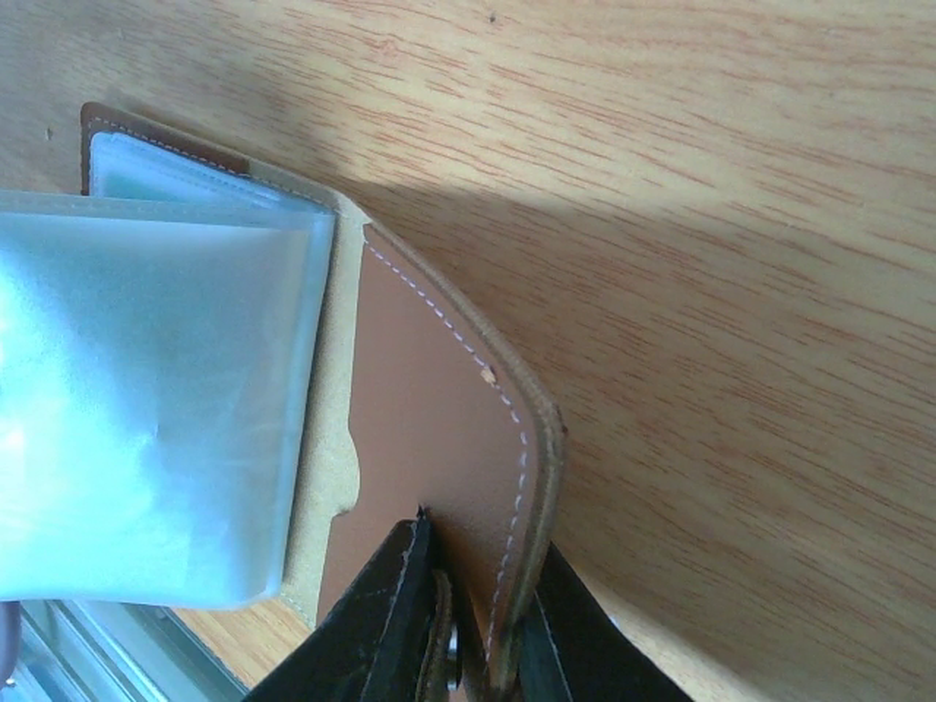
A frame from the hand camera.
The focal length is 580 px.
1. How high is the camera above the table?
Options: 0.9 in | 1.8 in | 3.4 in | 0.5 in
3.4 in
